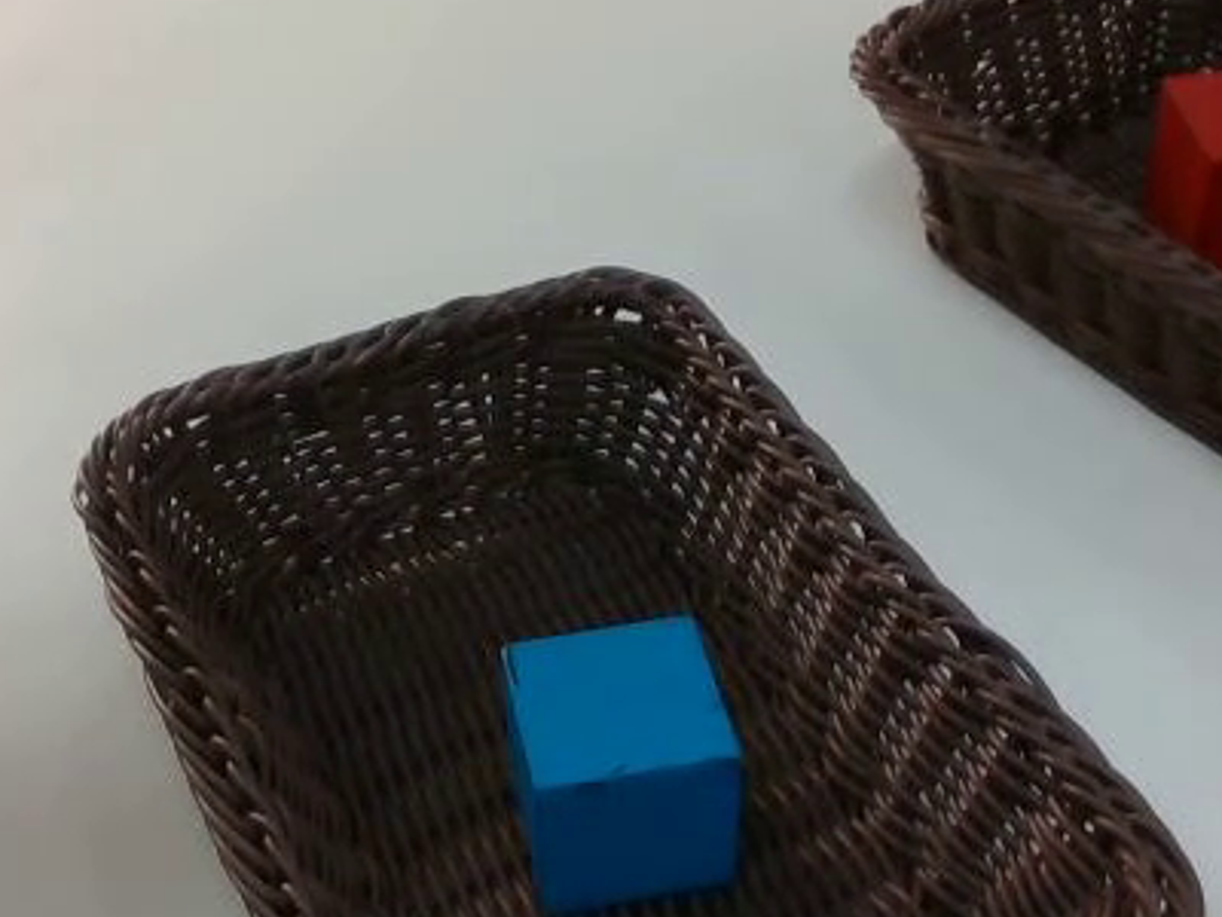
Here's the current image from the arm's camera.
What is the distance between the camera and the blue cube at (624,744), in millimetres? 444 millimetres
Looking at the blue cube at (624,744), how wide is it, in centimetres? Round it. 5 centimetres
